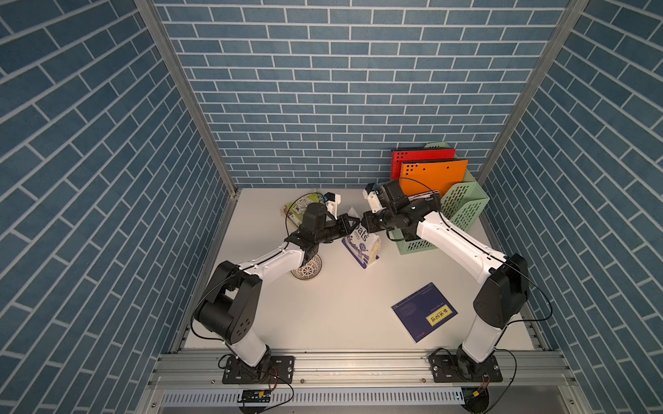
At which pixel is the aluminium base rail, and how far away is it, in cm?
(314, 371), 76.2 cm
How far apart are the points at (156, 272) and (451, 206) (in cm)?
101.4
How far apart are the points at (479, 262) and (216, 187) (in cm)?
106.6
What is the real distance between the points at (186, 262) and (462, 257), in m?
0.894
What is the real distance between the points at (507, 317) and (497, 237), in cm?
72.9
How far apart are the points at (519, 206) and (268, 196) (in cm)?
105.5
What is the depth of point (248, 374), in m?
0.688
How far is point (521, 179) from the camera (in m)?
0.951
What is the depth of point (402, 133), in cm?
103.4
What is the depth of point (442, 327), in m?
0.830
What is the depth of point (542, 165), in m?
0.855
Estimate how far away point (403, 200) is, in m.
0.656
